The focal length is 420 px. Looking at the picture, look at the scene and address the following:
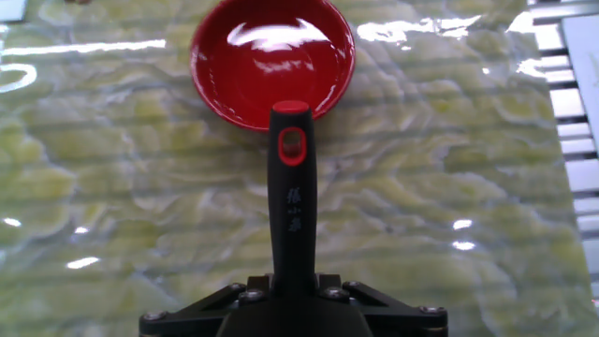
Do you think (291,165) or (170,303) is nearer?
(291,165)

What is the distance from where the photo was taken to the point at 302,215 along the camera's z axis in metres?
0.144

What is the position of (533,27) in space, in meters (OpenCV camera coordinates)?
(0.259, -0.154, 0.477)

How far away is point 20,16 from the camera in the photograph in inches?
19.22

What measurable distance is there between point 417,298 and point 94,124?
0.379m

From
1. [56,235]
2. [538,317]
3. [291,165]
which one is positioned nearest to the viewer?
[291,165]

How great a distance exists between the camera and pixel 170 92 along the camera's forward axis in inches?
18.26

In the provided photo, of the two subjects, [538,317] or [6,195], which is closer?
[538,317]

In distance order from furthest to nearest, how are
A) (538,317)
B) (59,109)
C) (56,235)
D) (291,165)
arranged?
1. (59,109)
2. (56,235)
3. (538,317)
4. (291,165)

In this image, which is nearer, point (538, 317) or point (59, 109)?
point (538, 317)

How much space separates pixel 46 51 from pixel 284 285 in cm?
46.5

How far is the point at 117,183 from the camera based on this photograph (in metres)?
0.440

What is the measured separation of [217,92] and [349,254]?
0.697ft

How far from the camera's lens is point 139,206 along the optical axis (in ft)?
1.425

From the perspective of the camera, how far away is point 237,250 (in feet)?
1.386

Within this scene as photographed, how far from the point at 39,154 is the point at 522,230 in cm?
50.3

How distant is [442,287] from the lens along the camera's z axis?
411 mm

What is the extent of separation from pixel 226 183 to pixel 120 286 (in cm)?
14.3

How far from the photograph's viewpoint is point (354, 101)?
0.458m

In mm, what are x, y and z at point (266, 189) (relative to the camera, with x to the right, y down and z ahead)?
(-37, 26, 437)

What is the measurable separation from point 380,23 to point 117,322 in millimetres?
415

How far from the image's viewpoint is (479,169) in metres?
0.438

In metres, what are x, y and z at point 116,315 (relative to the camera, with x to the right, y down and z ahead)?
(-0.179, 0.145, 0.410)
